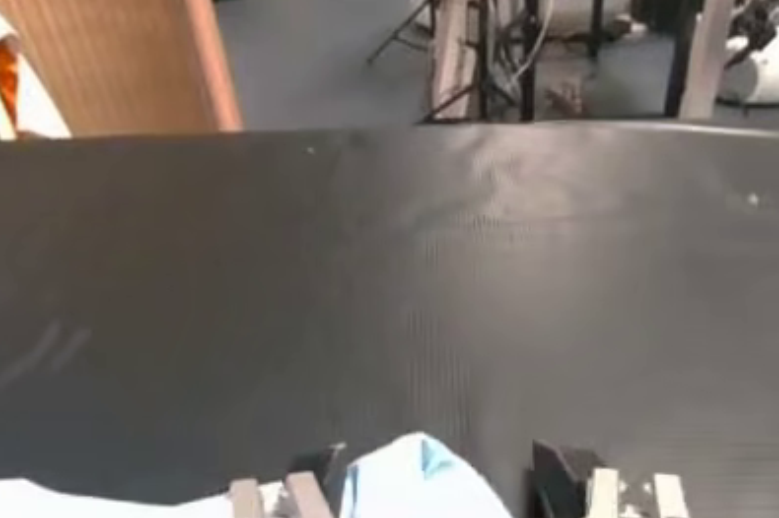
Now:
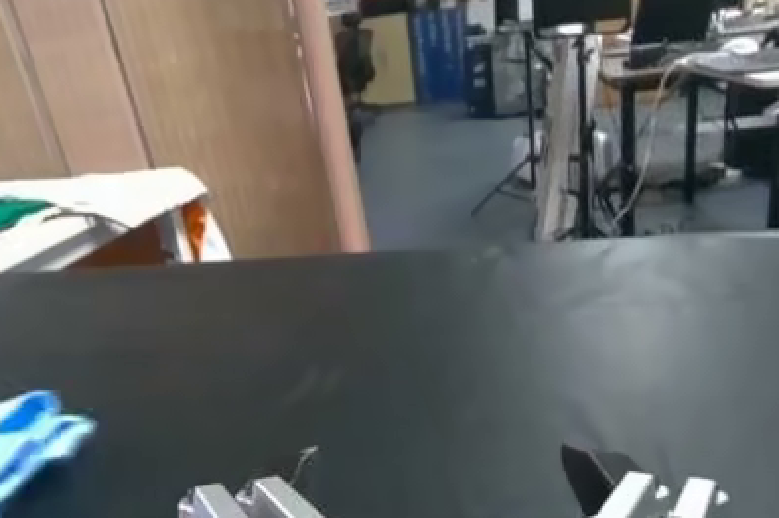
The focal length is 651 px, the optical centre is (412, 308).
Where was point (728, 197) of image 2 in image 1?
[632, 54]
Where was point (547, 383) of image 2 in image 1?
[366, 348]
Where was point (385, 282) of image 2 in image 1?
[187, 180]
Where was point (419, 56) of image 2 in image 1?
out of view
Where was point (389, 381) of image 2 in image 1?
[155, 342]
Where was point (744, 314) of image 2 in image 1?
[631, 242]
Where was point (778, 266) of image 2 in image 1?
[676, 172]
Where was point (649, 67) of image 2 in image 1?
out of view
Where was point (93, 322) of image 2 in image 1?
out of view
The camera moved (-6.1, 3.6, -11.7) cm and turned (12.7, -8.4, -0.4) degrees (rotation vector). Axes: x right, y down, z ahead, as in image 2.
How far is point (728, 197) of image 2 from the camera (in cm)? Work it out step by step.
Match in image 1: (632, 54)
Lens distortion: small
Corrected for the turn = (632, 54) rotated by (-12.7, 8.4, 0.4) degrees = (729, 201)
Parallax in y = 201 - 197 = 4 px, too small to triangulate
Depth by eye ~ 317.1 cm
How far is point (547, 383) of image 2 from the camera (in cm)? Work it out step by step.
Match in image 1: (366, 348)
Lens distortion: small
Corrected for the turn = (366, 348) rotated by (-12.7, 8.4, 0.4) degrees = (461, 498)
Parallax in y = 498 - 383 = 115 px
Pixels from centre = 498 - 308 = 190 px
Depth = (focal length * move down - pixels from centre * move ahead) / parallax = (651 * 3.6 - 190 * (-11.7)) / 115 = (2343.6 - (-2223)) / 115 = 4566.6 / 115 = 39.7 cm
